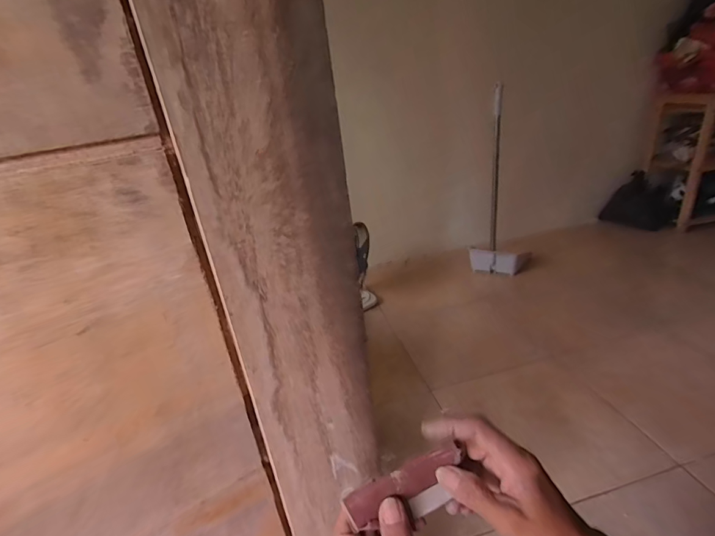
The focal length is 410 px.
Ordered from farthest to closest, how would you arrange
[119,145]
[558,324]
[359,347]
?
1. [558,324]
2. [359,347]
3. [119,145]

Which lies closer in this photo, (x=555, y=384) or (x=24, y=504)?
(x=24, y=504)

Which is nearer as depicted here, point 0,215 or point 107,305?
point 0,215

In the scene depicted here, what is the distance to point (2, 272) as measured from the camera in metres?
0.21

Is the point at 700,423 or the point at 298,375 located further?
the point at 700,423

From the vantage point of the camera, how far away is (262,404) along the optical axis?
12.94 inches

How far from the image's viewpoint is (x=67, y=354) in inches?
9.44

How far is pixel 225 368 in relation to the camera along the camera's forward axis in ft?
0.99

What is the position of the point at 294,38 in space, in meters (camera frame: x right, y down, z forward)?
(-0.040, -0.145, 0.259)

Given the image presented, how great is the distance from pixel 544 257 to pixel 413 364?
3.057 feet

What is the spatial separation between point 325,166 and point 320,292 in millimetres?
101

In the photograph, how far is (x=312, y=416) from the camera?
36.8 centimetres

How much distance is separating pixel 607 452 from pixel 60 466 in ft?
3.37

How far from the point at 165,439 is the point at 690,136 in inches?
92.88

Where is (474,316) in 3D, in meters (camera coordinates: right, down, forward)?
(0.436, 0.182, 1.521)

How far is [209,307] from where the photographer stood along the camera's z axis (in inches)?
11.07

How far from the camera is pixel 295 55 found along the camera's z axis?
0.863 ft

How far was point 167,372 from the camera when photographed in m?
0.28

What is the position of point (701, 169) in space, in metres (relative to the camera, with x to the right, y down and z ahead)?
(1.455, -0.417, 1.714)

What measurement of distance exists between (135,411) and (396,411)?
3.011 ft

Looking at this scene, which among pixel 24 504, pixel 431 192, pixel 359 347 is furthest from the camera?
pixel 431 192

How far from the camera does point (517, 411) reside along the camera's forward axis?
1.03 m

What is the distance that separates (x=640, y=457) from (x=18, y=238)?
3.668 feet
